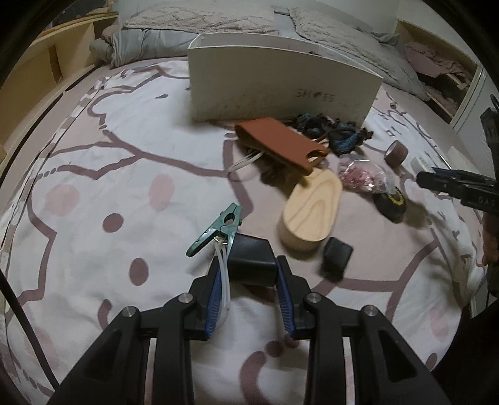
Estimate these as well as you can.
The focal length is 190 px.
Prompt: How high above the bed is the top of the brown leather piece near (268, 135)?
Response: 1.6 inches.

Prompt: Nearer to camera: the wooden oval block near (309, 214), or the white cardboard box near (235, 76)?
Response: The wooden oval block.

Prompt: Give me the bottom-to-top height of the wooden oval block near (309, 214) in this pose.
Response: 0.9 inches.

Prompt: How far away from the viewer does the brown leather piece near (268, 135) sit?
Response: 7.4 inches.

